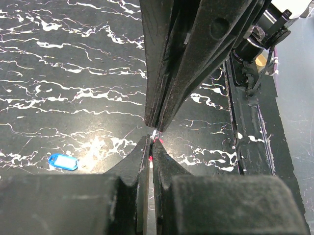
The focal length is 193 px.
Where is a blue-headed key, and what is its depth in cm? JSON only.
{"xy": [63, 161], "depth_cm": 31.5}
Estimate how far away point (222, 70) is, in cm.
47.3
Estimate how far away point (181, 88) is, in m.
0.110
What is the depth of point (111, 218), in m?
0.033
